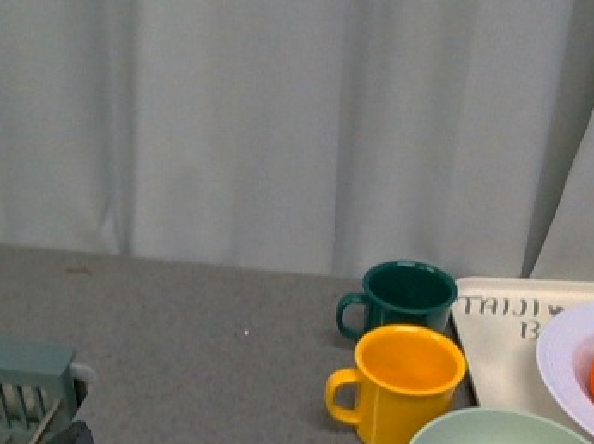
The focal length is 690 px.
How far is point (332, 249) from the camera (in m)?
0.689
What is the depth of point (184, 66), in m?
0.600
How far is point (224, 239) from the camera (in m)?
0.692
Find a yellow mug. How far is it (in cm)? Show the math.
Location: (407, 374)
Edges: (357, 430), (439, 333)
Size in pixels = √((439 − 357)² + (430 − 333)²) = 127 px
Actual size ≈ 9.1 cm
Depth = focal length × actual size ÷ size in pixels = 690 × 9.1 ÷ 127 = 49.4 cm
